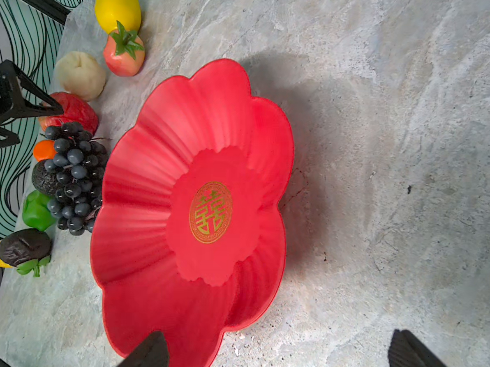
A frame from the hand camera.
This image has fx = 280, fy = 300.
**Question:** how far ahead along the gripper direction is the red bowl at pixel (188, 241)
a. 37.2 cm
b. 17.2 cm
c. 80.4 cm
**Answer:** b

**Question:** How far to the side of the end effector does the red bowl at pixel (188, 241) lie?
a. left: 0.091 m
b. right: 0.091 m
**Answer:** a

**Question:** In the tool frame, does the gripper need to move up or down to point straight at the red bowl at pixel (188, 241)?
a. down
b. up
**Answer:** a

